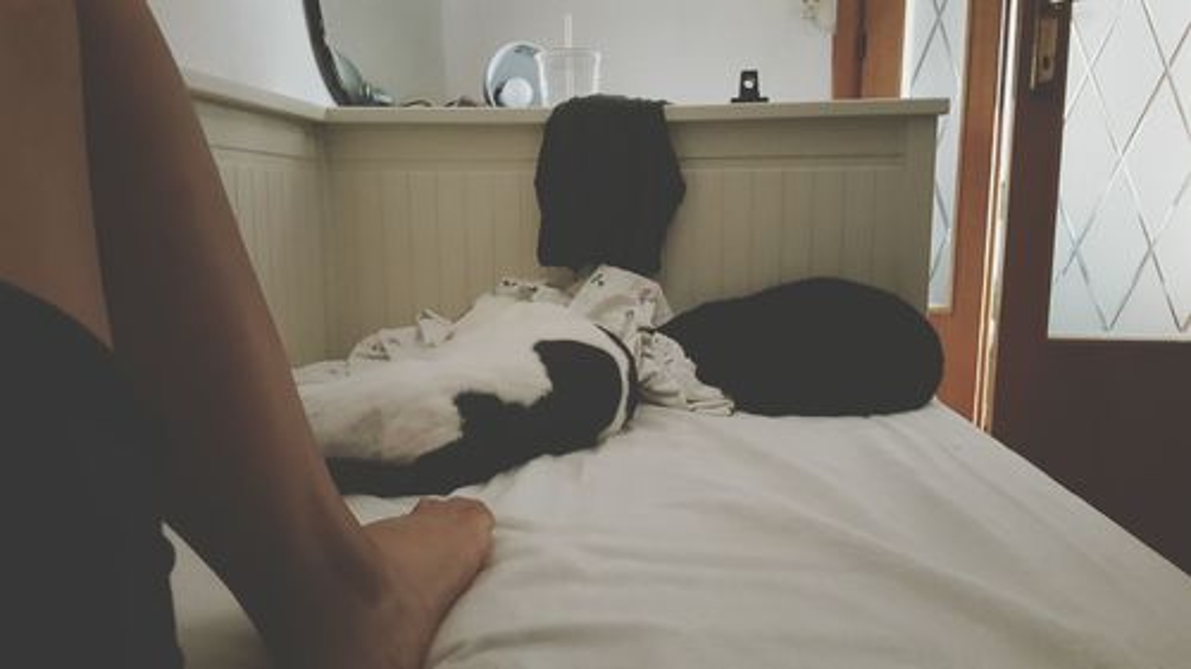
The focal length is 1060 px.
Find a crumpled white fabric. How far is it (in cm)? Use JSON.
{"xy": [582, 298], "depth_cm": 169.9}
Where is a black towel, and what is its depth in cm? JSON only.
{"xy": [606, 184], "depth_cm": 177.1}
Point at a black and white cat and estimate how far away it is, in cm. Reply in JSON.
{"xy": [475, 403], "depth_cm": 123.3}
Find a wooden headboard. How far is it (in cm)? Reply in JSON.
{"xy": [482, 210], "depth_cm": 186.3}
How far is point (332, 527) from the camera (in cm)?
81.8
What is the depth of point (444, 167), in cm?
184.9
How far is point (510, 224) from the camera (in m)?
1.867
